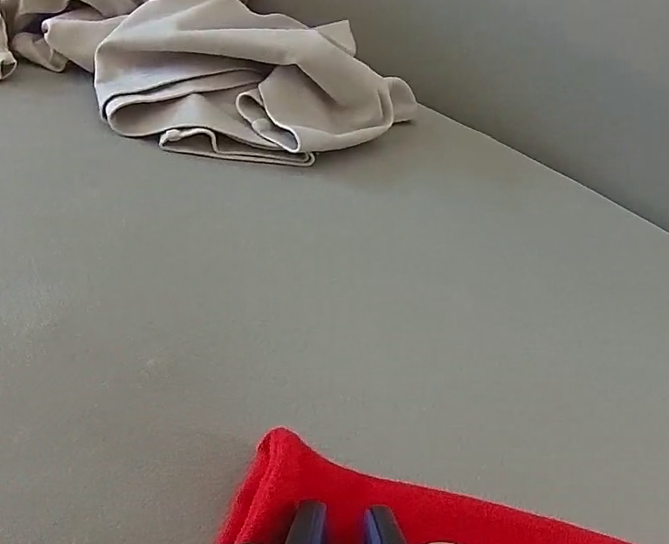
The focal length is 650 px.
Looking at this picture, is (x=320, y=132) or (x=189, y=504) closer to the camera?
(x=189, y=504)

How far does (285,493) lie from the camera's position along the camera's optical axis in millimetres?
143

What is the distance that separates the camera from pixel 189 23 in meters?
0.338

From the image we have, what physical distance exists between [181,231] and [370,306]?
0.079m

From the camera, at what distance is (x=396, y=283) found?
261mm

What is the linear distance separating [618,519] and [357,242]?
154 mm

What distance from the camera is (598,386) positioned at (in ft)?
0.804

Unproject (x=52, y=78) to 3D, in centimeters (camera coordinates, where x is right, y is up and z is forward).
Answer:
(-16.2, 11.7, 34.1)

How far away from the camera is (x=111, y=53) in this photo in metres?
0.333

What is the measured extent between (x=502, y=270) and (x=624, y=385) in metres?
0.078

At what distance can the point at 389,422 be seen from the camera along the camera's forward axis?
7.75 inches

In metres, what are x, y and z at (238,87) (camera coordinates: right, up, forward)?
(-0.051, 0.101, 0.340)

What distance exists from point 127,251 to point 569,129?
1.180 feet

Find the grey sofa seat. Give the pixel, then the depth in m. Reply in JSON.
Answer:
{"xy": [71, 321], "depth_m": 0.189}

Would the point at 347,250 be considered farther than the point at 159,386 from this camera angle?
Yes

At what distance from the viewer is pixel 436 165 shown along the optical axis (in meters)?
0.372

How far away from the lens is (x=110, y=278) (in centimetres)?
21.3
